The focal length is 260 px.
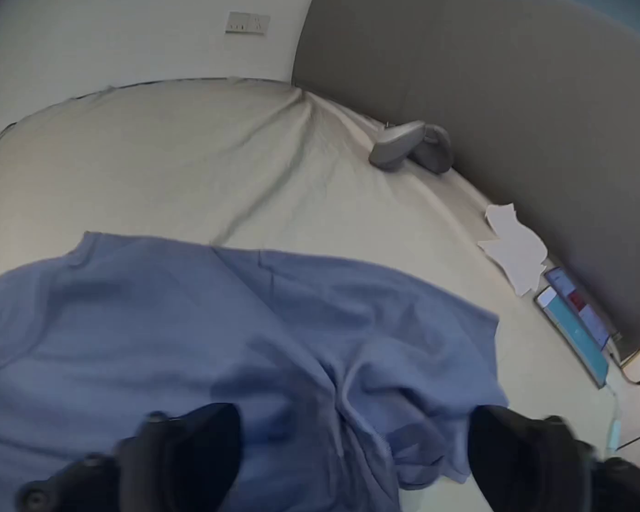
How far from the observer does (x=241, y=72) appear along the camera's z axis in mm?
961

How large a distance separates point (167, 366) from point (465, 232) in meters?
0.348

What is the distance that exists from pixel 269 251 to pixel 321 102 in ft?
2.224

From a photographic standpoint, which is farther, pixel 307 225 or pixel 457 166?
pixel 457 166

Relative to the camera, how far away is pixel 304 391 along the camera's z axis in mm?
131

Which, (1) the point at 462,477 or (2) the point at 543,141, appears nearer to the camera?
(1) the point at 462,477

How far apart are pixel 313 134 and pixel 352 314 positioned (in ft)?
1.273

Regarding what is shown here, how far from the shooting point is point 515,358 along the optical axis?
177 mm

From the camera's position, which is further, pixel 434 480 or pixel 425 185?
pixel 425 185

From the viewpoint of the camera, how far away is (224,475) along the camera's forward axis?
6.6 centimetres

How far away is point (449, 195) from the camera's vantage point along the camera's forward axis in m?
0.395

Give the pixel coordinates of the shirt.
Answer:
(202, 338)

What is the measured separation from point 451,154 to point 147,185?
50.6 centimetres

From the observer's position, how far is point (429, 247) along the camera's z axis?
26.2 cm

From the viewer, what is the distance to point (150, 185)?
0.249 m

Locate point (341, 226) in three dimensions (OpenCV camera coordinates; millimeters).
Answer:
(21, -29, 254)

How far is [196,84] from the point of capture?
731mm

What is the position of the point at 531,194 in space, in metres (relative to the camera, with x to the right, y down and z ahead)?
(0.373, -0.125, 0.361)
